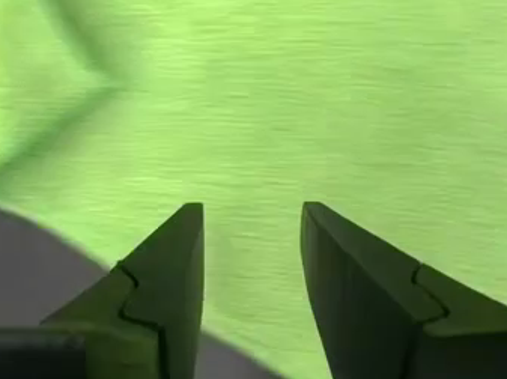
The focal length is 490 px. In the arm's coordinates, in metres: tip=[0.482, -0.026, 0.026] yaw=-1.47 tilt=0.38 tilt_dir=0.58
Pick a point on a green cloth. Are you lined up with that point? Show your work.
Green cloth: at (378, 41)
Where the gripper would land: (265, 208)
Error right in the picture: about 0.031 m
Error up in the picture: about 0.046 m
Picture right, in the arm's axes = (cos(yaw), sin(yaw)) = (cos(-1.47), sin(-1.47)) = (0.101, -0.995)
Picture up, in the arm's axes = (-sin(yaw), cos(yaw)) = (0.995, 0.101)
Move = error right * picture right + error up * picture up = 0.031 * (0.101, -0.995) + 0.046 * (0.995, 0.101) = (0.049, -0.026) m
Target = tip + move = (0.482, -0.026) + (0.049, -0.026) = (0.531, -0.052) m
Distance to move = sqrt(0.049^2 + (-0.026)^2) = 0.055 m
Lined up (within 0.02 m)? 0.055 >= 0.02, so no
